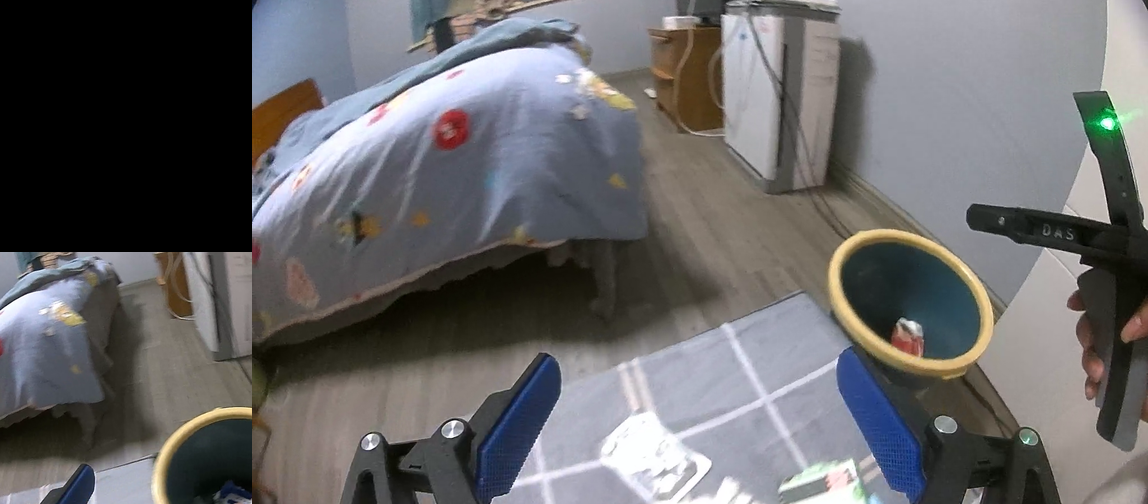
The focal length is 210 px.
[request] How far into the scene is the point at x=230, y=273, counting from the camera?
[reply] Roughly 68.1cm.
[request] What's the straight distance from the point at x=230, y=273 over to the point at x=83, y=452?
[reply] Roughly 87.4cm.
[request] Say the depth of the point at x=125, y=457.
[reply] Roughly 66.8cm.
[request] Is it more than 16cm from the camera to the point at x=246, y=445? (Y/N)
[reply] Y.
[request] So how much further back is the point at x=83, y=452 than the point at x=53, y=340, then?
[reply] Roughly 14.1cm.
